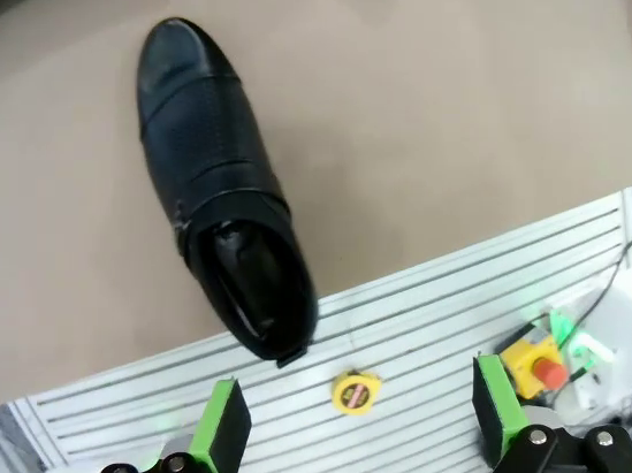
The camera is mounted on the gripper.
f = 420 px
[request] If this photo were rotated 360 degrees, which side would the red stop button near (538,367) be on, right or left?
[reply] right
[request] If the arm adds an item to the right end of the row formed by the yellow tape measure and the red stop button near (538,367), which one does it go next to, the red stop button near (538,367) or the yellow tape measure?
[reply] the red stop button
